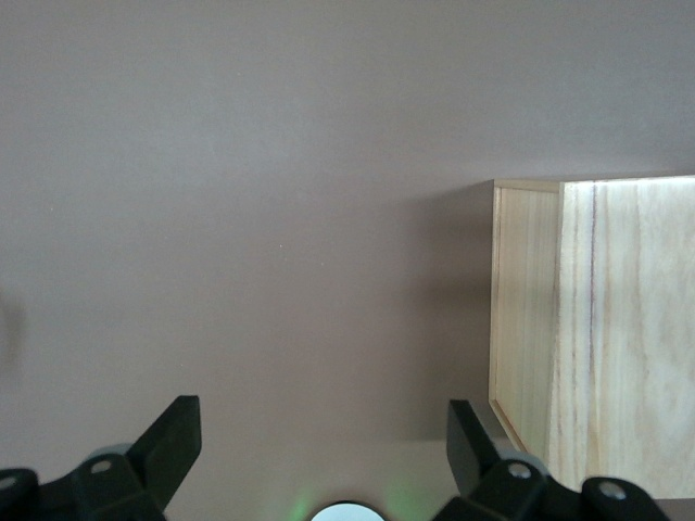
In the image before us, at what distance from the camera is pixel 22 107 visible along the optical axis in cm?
58.4

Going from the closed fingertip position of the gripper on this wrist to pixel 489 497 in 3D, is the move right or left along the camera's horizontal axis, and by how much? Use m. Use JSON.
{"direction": "right", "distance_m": 0.043}

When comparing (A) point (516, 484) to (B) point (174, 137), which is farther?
(B) point (174, 137)

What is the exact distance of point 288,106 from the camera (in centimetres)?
57.7

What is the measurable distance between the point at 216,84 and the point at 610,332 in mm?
564

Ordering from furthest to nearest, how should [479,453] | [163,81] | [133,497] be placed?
[163,81]
[479,453]
[133,497]

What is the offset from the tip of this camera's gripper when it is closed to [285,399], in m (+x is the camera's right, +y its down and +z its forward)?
(-0.094, 0.152, 0.502)

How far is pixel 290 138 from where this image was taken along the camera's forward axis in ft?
1.921

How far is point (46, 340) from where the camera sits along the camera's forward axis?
2.147ft

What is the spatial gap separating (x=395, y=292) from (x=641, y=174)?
381mm

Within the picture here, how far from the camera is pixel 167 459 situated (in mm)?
125

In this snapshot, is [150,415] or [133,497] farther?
[150,415]

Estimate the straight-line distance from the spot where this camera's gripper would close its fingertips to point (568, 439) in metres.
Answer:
0.381

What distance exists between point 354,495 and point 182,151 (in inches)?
23.89

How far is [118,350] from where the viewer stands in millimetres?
655

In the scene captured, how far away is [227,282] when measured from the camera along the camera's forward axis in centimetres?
63.0

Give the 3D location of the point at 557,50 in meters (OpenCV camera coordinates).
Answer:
(0.275, -0.286, 0.555)

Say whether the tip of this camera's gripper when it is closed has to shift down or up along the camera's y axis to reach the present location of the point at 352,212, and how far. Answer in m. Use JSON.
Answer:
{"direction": "up", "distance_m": 0.138}

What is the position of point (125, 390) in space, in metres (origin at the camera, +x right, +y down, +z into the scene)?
(-0.361, 0.200, 0.669)

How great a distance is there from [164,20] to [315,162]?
273 millimetres

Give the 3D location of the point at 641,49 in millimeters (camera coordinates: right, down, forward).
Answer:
(384, -286, 553)

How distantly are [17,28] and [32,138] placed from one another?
0.141 m

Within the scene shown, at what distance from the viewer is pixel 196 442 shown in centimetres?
14.9

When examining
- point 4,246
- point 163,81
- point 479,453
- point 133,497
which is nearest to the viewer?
point 133,497

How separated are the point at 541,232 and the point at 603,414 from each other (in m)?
0.197

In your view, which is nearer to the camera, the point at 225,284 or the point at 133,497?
the point at 133,497

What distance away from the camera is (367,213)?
1.982 ft
